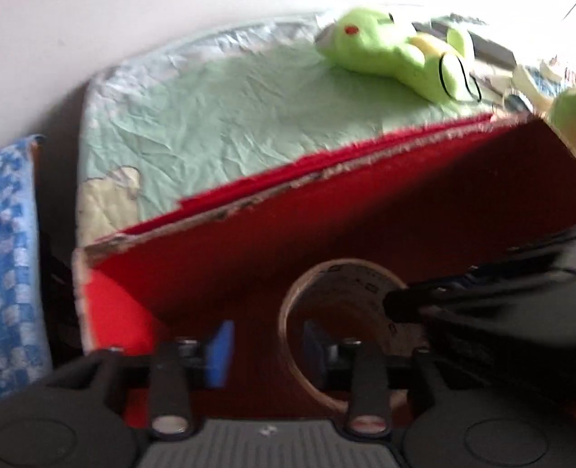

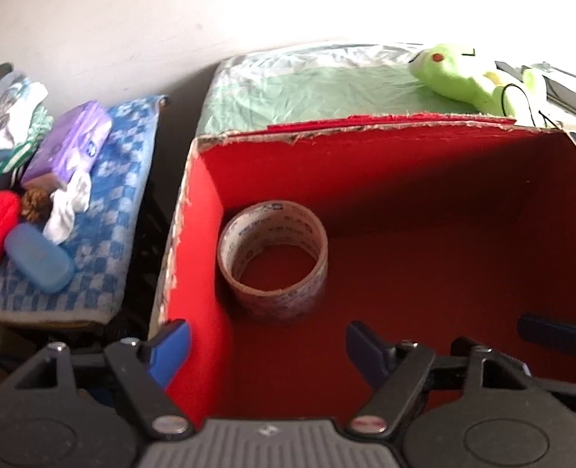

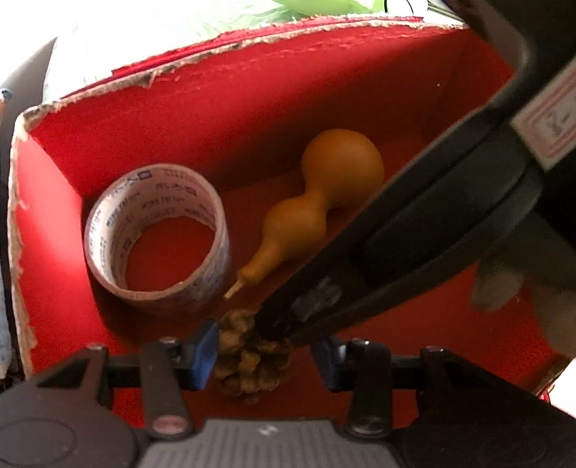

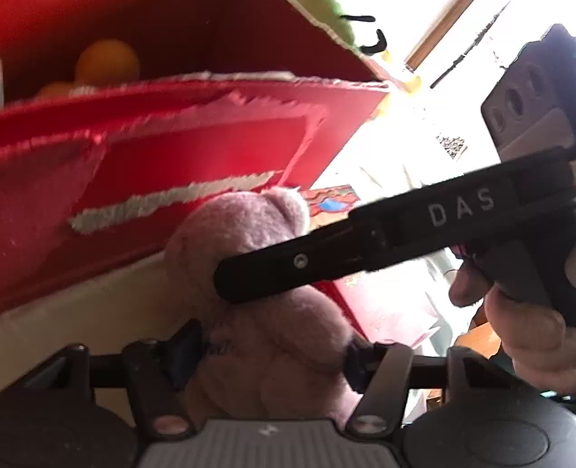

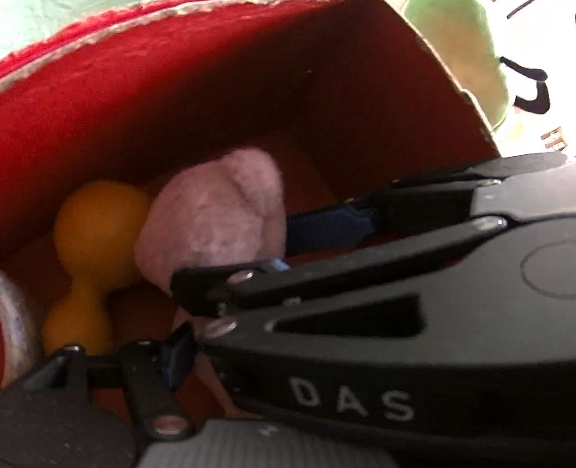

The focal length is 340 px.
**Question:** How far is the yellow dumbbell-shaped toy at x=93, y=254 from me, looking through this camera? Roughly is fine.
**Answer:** It's 0.13 meters away.

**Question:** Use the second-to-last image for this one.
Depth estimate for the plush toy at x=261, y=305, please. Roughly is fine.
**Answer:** Roughly 0.13 meters from the viewpoint.

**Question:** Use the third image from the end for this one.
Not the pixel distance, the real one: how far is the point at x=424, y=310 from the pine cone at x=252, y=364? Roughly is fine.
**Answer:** Close to 0.13 meters.

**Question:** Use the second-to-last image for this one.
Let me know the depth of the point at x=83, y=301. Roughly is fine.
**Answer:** I'd say 0.17 meters.

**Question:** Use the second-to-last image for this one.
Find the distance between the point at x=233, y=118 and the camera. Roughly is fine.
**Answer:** Looks like 0.14 meters.

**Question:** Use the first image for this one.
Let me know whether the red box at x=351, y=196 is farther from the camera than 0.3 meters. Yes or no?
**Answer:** no

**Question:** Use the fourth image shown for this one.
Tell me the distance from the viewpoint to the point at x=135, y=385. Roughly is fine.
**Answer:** Depth: 0.07 meters.

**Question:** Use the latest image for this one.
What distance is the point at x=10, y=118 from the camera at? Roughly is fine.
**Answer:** About 0.08 meters from the camera.

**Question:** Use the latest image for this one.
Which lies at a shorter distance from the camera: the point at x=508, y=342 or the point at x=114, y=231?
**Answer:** The point at x=508, y=342 is in front.

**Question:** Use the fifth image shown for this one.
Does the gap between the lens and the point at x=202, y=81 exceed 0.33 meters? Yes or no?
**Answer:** no

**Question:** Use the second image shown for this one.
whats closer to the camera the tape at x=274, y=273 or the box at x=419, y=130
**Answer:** Looks like the box.

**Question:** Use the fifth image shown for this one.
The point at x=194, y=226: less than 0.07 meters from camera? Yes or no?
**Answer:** no

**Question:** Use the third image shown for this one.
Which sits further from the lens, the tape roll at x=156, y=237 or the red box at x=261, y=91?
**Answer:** The tape roll, by depth.

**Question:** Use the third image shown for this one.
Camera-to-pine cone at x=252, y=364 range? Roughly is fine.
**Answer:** Maybe 0.16 meters.

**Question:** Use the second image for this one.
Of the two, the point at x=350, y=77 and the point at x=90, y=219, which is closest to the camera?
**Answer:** The point at x=90, y=219, by the look of it.

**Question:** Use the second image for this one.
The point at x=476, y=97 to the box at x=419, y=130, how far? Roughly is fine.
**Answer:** Just about 0.26 meters.

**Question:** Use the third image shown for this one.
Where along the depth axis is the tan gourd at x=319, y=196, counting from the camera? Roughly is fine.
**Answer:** The camera is 0.22 meters from the tan gourd at x=319, y=196.

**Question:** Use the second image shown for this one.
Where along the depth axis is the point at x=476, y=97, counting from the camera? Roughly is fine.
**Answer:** Estimated at 0.38 meters.

